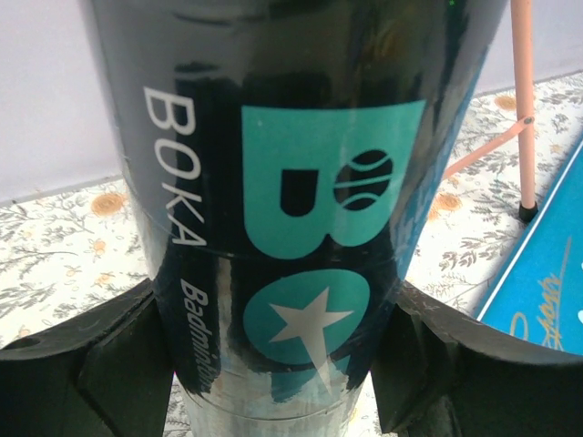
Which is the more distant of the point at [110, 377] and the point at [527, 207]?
The farther one is the point at [527, 207].
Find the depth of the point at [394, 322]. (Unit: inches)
It's roughly 4.4 inches from the lens.
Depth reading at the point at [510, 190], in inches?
Maybe 19.7 inches.
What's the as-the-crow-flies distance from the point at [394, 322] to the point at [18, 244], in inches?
Roughly 19.1 inches in a straight line.
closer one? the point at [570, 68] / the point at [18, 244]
the point at [18, 244]
